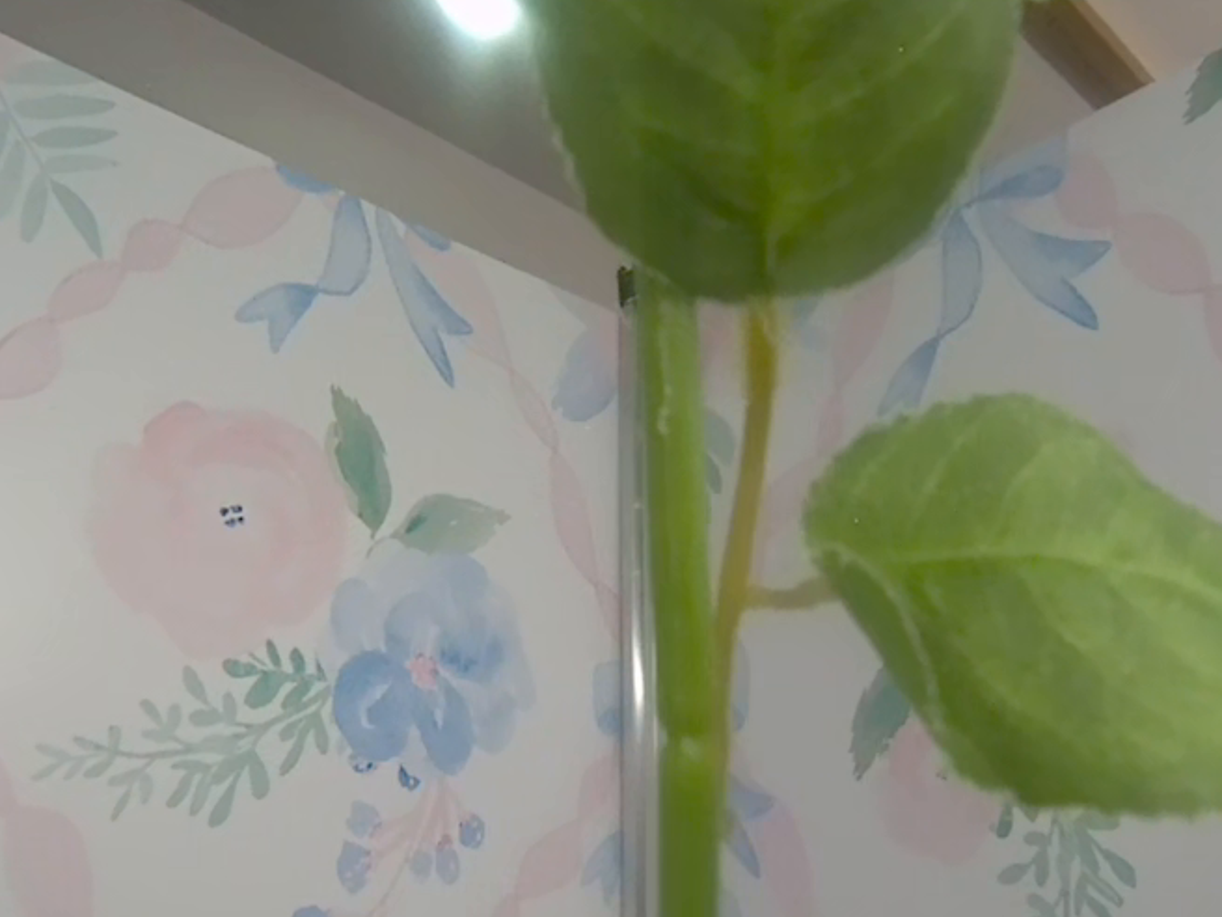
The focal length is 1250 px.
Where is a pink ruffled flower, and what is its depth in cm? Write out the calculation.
Pixel: (213, 515)
Opposite edges: (109, 581), (326, 466)
Size in the image = sqrt((326 - 109)^2 + (581 - 466)^2) = 246 px
Real size: about 14.0 cm
Depth = focal length * real size / size in the image = 1250 * 14.0 / 246 = 71.1 cm
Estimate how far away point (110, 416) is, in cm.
67.4
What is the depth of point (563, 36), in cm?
7.6
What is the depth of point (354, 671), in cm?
74.9
